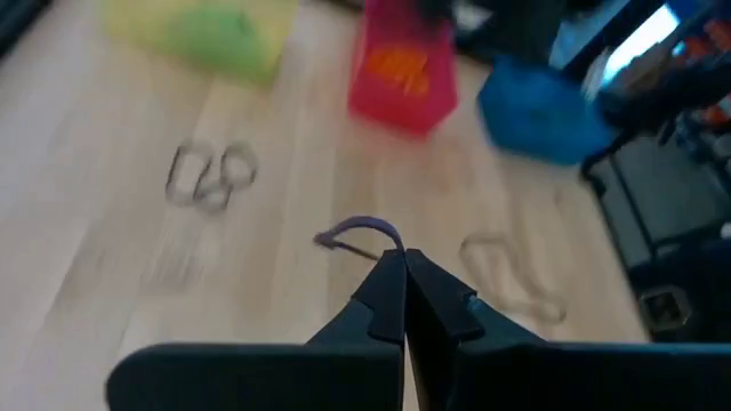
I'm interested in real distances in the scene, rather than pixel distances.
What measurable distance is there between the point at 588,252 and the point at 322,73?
0.427 m

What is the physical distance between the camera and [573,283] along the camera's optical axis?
1.501 feet

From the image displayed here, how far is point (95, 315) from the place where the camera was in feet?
0.814

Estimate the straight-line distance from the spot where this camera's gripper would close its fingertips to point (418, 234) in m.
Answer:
0.291

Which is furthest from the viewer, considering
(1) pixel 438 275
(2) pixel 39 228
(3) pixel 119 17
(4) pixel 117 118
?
(3) pixel 119 17

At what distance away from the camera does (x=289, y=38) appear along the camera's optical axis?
1.556 ft

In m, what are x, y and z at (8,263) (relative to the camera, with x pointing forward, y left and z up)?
(0.244, 0.240, -0.036)

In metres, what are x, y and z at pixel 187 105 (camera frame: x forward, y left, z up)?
(0.362, 0.178, 0.102)

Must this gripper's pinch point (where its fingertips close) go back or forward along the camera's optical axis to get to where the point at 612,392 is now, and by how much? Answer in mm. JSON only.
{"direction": "back", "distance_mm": 74}

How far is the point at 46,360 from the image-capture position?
0.746ft

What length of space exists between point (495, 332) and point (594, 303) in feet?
1.578

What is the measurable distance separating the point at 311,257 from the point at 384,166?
5.89 inches

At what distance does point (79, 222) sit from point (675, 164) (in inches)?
141.92

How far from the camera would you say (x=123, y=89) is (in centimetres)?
34.2

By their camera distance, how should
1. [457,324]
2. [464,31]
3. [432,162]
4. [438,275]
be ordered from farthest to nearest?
[464,31]
[432,162]
[438,275]
[457,324]

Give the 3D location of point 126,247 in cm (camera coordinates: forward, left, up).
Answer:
(27.7, 18.3, -2.9)

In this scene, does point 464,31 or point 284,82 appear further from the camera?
point 464,31

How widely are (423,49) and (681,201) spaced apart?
2.865 metres

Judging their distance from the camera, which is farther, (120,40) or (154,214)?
(120,40)

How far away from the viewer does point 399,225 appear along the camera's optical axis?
0.393 meters

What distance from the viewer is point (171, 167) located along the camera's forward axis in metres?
0.323

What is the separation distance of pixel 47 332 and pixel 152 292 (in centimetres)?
6.1

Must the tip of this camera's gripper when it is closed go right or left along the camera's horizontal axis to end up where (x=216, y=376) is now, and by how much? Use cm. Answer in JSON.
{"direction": "left", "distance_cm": 2.5}

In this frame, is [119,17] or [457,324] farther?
[119,17]

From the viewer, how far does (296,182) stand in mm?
368

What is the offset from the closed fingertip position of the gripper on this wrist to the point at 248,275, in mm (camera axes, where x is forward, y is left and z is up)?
(194, 109, -35)

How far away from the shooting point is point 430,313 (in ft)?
0.243
